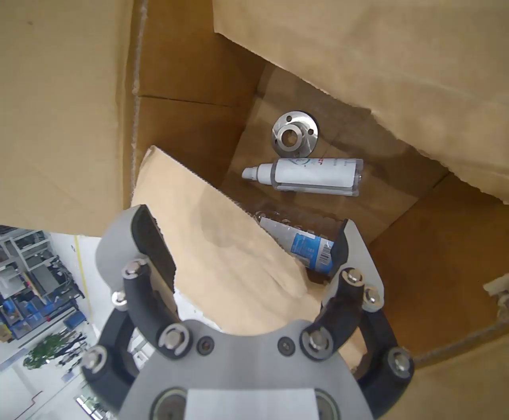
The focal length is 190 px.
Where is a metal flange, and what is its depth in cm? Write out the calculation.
Position in the image: (296, 133)
Endpoints: (271, 134), (318, 134)
Size in the image = 318 − 271 = 47 px
Physical size ≈ 5.6 cm
Depth = focal length × physical size / size in the image = 190 × 5.6 / 47 = 22.6 cm
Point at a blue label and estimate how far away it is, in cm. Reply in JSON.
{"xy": [307, 246], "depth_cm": 20.8}
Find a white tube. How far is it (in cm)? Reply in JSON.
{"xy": [304, 176], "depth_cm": 21.1}
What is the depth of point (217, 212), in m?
0.15
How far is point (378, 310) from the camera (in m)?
0.08
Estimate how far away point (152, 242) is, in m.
0.10
